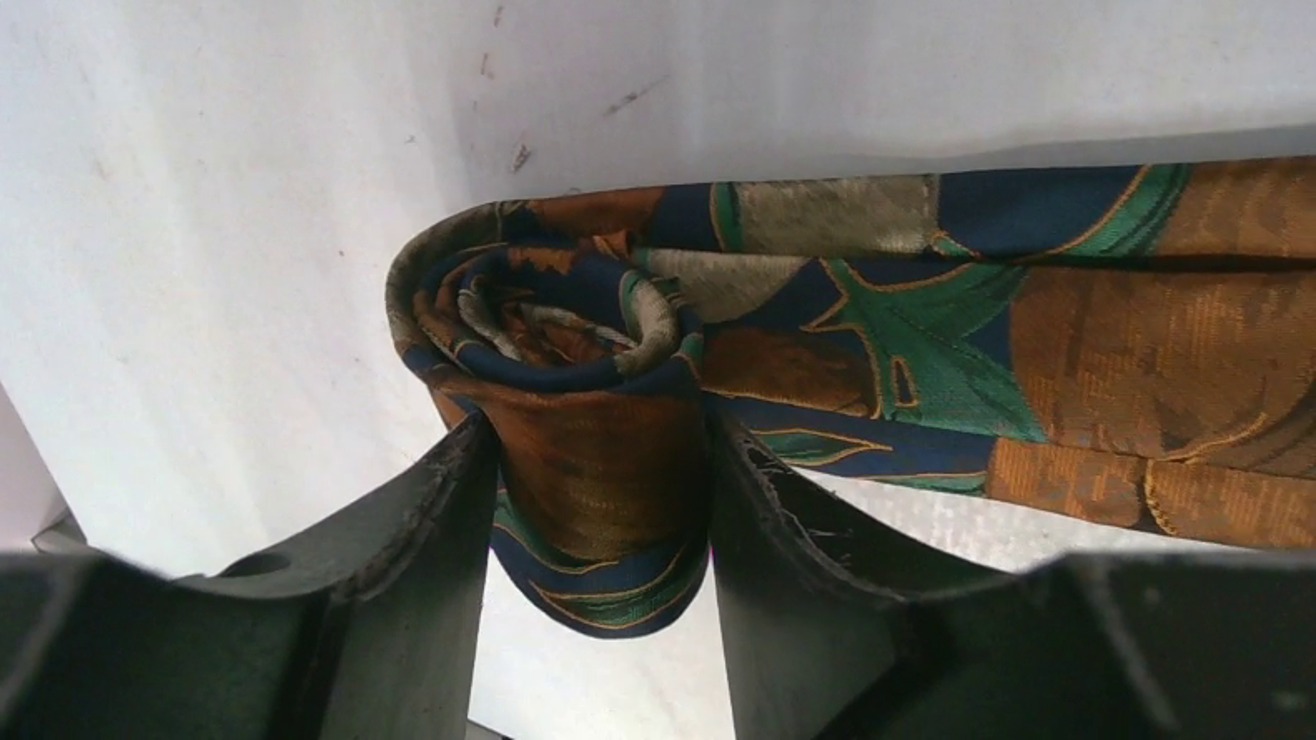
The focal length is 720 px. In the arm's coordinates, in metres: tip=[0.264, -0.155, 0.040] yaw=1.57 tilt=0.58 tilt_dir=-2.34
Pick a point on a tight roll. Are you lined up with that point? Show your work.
Tight roll: pixel (554, 341)
Going straight down, the gripper lands at: (604, 427)
Offset right in the picture ~ -0.014 m
Offset up in the picture ~ 0.014 m
Picture right, in the arm's axes = (cos(yaw), sin(yaw)) = (cos(1.57), sin(1.57)) = (0.001, 1.000)
Picture up, in the arm's axes = (-sin(yaw), cos(yaw)) = (-1.000, 0.001)
Move = offset right * picture right + offset up * picture up = -0.014 * (0.001, 1.000) + 0.014 * (-1.000, 0.001) = (-0.014, -0.014) m
New position = tip + move = (0.264, -0.155) + (-0.014, -0.014) = (0.250, -0.169) m
Length of the move = sqrt((-0.014)**2 + (-0.014)**2) = 0.01980 m
Lined up (within 0.02 m)? 0.01980 < 0.02, so yes
